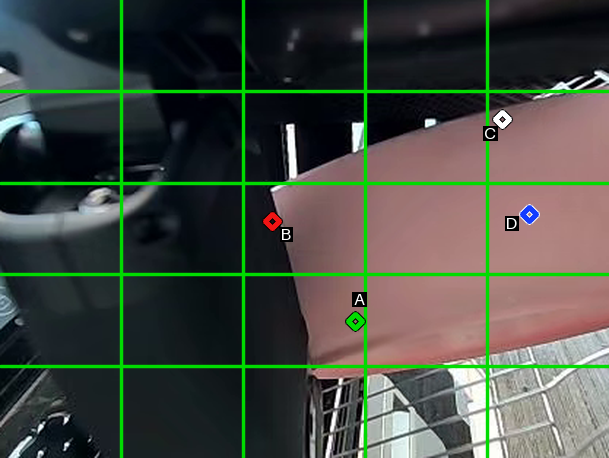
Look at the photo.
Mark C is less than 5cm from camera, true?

Nope

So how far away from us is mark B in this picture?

6.7cm

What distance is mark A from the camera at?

8.7cm

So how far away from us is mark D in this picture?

7.9cm

